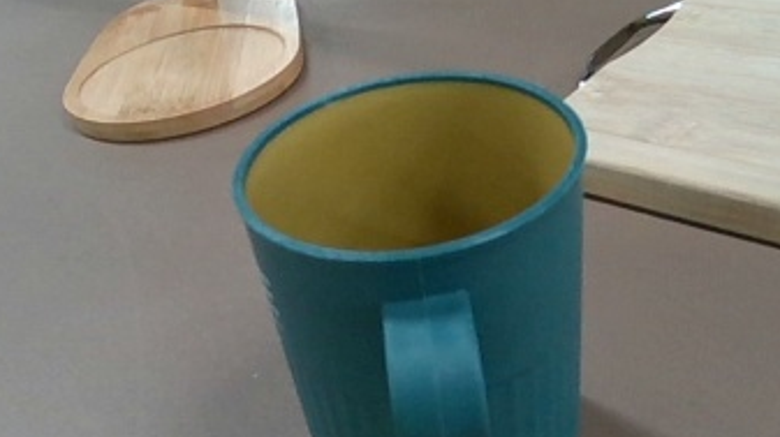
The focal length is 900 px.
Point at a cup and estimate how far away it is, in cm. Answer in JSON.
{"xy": [410, 209], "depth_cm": 26.1}
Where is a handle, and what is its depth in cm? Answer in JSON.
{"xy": [436, 373], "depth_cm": 17.1}
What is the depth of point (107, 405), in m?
0.302
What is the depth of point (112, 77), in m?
0.516
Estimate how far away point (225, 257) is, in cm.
36.3
